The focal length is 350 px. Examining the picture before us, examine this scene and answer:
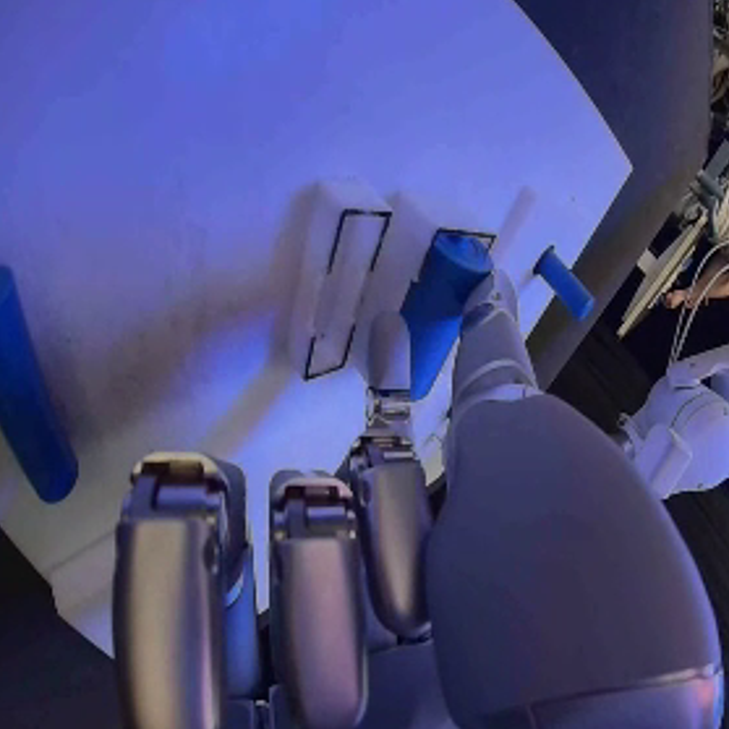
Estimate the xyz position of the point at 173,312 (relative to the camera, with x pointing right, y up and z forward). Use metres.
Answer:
(-0.054, 0.013, 0.095)

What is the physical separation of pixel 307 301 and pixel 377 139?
0.153 feet

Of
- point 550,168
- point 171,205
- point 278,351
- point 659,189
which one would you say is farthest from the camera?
point 659,189

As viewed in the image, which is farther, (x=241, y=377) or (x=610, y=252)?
(x=610, y=252)

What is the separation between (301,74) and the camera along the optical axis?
79 mm

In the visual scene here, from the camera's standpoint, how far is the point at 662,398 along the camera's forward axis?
0.269m

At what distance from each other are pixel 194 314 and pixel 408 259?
0.229ft

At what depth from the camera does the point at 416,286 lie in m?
0.127

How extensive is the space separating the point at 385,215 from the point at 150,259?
6.6 centimetres

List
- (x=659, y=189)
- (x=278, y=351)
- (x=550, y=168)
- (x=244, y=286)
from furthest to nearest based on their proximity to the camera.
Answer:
1. (x=659, y=189)
2. (x=550, y=168)
3. (x=278, y=351)
4. (x=244, y=286)

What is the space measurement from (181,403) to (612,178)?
0.302 m

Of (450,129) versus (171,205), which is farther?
(450,129)

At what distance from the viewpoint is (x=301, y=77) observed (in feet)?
0.260

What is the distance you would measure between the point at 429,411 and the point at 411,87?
0.197 m

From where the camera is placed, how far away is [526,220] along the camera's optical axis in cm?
18.1

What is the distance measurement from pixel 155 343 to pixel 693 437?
0.381 metres

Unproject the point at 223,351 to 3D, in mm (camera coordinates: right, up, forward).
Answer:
(-47, 4, 115)

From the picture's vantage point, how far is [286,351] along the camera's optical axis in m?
0.136

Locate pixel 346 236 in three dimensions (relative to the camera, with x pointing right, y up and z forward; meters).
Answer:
(-0.006, 0.030, 0.104)

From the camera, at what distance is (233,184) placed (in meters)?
0.086

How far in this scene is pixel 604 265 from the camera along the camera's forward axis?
37.6cm

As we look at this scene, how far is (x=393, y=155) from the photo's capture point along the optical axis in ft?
0.362
